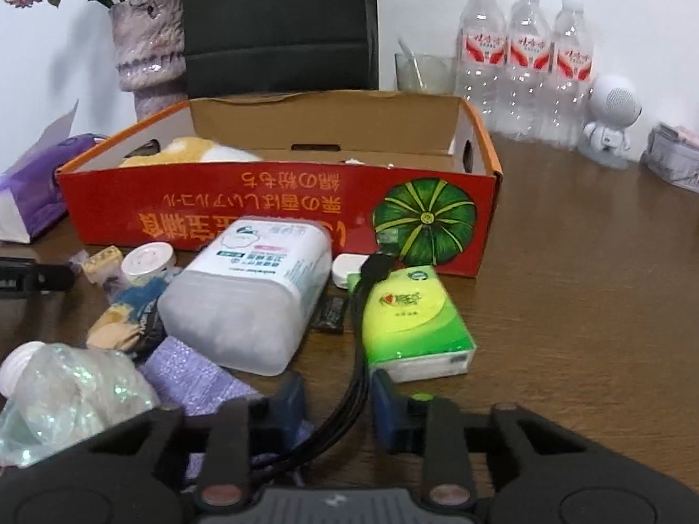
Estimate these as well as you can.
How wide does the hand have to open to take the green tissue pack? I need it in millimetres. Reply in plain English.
About 49 mm, judging by the image.
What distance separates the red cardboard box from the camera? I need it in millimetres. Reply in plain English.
The red cardboard box sits about 212 mm away.
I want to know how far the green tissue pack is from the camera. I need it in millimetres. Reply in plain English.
I'd estimate 177 mm.
